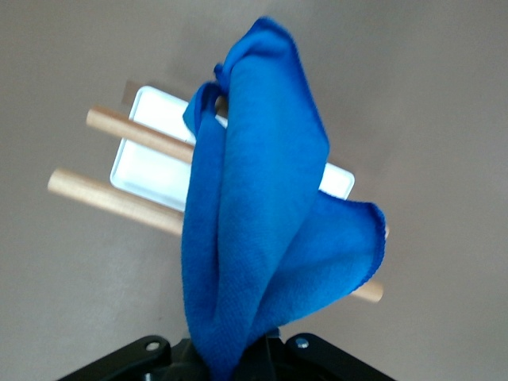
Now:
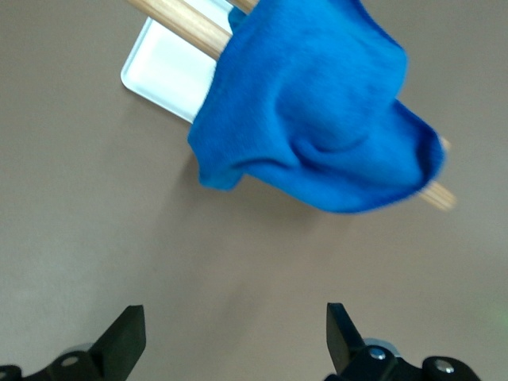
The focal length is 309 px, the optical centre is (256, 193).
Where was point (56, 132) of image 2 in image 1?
[70, 223]
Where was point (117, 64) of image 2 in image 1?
[107, 168]
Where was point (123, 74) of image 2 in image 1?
[112, 175]
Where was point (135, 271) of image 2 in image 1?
[144, 320]
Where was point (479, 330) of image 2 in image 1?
[481, 358]
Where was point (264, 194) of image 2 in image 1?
hidden
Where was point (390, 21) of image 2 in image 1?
[355, 83]
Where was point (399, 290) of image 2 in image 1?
[388, 325]
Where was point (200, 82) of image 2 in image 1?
[176, 170]
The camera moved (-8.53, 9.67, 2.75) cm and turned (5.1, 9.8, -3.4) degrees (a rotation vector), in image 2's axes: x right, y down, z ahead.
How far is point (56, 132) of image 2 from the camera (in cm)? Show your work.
In image 1: (70, 223)
Lens distortion: small
With the camera's turn undone = (70, 223) rotated by (-5.1, -9.8, 3.4) degrees = (-17, 243)
Shift in y = 243 - 132 = 111 px
Pixels from centre = 243 - 193 = 50 px
Depth = (focal length * move down - pixels from centre * move ahead) / shift = (309 * 9.67 - 50 * 2.75) / 111 = (2988.03 - 137.5) / 111 = 2850.53 / 111 = 25.7 cm
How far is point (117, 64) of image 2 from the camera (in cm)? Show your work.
In image 1: (107, 168)
Lens distortion: small
With the camera's turn undone = (107, 168) rotated by (-5.1, -9.8, 3.4) degrees = (37, 183)
Shift in y = 183 - 64 = 119 px
Pixels from centre = 183 - 193 = -10 px
Depth = (focal length * move down - pixels from centre * move ahead) / shift = (309 * 9.67 - (-10) * 2.75) / 119 = (2988.03 - (-27.5)) / 119 = 3015.53 / 119 = 25.3 cm
